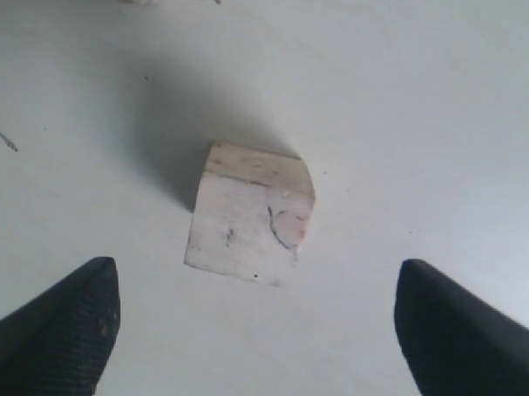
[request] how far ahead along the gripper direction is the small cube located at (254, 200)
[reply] 1.4 inches
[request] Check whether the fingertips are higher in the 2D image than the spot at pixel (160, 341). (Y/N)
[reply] Y
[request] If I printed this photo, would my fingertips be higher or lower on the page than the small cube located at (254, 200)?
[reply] lower
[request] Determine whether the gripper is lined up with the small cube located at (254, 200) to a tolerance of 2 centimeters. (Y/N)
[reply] Y
